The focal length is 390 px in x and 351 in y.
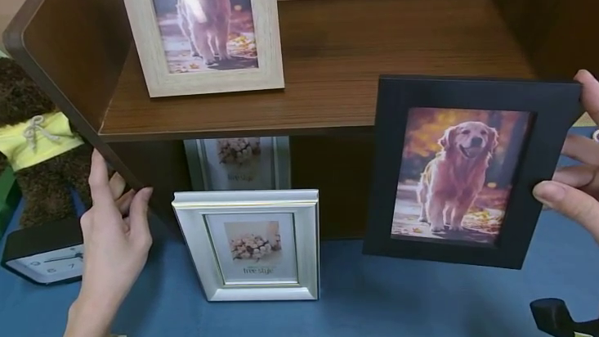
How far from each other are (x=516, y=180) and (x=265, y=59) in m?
0.214

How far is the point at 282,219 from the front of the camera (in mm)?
431

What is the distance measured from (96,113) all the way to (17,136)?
0.337 m

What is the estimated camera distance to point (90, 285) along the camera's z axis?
36.8cm

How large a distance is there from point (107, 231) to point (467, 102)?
0.333 meters

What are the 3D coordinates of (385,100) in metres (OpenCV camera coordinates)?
(0.055, -0.049, 0.250)

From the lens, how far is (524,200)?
10.55 inches

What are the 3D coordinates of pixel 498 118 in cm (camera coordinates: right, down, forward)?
(12.9, -3.6, 25.1)

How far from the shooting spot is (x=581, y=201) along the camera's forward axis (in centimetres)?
24.9

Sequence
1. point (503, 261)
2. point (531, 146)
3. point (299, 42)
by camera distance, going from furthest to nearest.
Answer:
point (299, 42) → point (503, 261) → point (531, 146)

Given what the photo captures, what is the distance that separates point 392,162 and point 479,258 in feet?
0.384

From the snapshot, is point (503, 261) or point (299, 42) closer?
point (503, 261)

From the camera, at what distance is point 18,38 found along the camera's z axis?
0.234m

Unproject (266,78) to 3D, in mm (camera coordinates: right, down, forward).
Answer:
(-28, -85, 325)

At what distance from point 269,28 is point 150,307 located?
44.2 cm

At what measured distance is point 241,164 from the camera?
55.5 centimetres

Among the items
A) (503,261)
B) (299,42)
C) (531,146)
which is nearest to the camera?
(531,146)

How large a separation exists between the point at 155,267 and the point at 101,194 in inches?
9.49

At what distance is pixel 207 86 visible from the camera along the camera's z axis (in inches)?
12.95

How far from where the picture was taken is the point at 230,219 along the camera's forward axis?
17.04 inches

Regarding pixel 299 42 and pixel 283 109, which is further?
pixel 299 42

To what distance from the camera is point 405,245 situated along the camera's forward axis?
0.309 m

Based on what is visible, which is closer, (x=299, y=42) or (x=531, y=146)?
(x=531, y=146)
